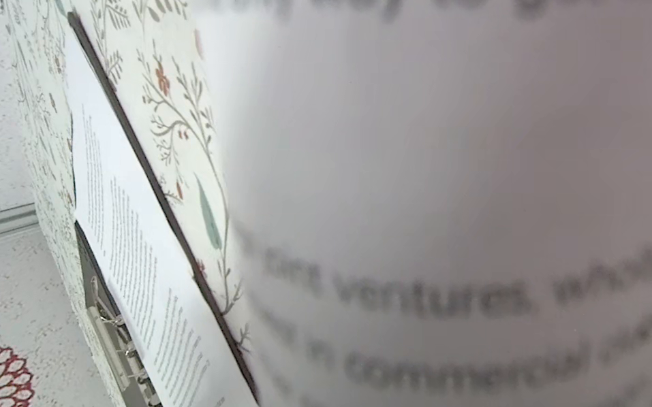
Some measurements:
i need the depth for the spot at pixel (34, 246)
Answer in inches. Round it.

37 inches.

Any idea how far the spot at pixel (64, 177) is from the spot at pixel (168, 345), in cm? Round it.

26 centimeters.

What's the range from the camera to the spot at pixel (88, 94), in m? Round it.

0.31 meters.

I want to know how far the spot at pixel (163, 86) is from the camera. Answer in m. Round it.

0.21 meters.

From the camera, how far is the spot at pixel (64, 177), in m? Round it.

0.52 meters.

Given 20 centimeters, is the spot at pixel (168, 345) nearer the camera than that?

No.

